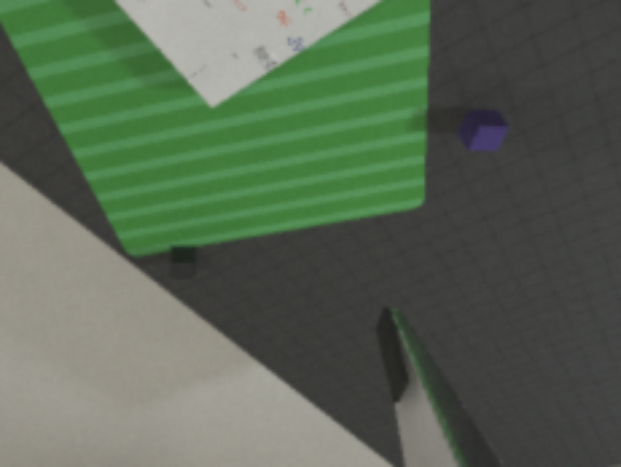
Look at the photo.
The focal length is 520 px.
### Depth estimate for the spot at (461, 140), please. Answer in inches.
Around 20.4 in.

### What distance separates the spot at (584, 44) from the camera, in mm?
The spot at (584, 44) sits about 461 mm away.

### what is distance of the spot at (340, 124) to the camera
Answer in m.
Roughly 0.481 m from the viewpoint.

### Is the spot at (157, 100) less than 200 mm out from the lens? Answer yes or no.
no

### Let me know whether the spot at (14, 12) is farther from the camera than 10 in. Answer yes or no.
yes

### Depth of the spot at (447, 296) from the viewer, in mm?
It's 712 mm away.

